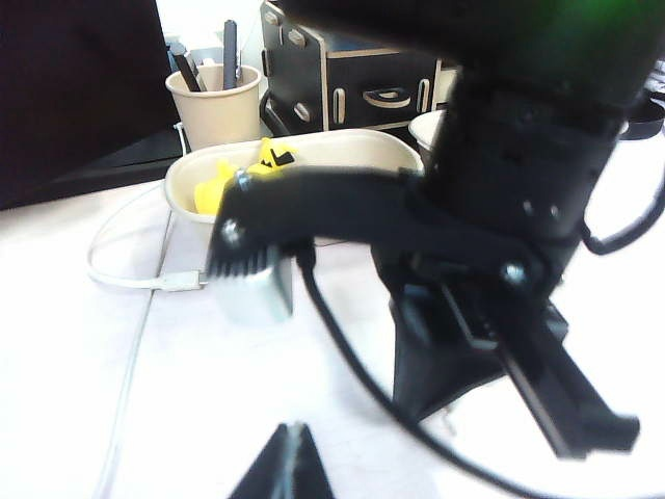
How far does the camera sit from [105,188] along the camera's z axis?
42.3cm

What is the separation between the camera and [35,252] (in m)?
0.348

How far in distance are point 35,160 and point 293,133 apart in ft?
0.766

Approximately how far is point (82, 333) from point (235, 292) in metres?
0.172

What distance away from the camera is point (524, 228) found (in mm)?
151

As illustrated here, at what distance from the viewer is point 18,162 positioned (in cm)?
31.5

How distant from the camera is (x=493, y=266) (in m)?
0.155

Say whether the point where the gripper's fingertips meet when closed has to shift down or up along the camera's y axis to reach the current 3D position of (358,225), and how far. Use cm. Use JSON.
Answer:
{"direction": "up", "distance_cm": 4.6}

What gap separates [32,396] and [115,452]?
2.54 inches

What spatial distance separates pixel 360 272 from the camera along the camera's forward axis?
1.065 ft

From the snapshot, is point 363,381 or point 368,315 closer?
point 363,381

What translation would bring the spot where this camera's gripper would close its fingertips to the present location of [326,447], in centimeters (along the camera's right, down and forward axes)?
(0.2, 5.5, 12.8)

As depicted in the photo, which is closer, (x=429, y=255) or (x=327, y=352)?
(x=429, y=255)

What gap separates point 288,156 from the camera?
0.355 m

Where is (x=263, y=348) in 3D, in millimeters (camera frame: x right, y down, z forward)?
(-45, 57, 272)

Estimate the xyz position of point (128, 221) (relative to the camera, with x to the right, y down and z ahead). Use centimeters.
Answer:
(-17.0, -2.3, 37.8)

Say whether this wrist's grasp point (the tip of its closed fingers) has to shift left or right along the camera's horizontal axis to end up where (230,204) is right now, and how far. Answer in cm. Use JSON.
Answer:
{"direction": "left", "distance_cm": 3.0}

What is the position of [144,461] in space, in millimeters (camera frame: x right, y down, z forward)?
(-91, 97, 219)

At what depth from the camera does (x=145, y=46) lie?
14.08 inches

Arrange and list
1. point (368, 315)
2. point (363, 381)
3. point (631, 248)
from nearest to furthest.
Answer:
point (363, 381)
point (368, 315)
point (631, 248)

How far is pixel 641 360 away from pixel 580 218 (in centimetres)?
15.5

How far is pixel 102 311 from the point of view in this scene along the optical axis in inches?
11.76

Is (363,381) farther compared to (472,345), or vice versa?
(363,381)

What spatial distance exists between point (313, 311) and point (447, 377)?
0.386 ft

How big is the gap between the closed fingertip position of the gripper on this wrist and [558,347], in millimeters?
80

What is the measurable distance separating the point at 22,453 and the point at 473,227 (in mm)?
230

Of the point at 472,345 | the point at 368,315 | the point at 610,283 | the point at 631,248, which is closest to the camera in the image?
the point at 472,345
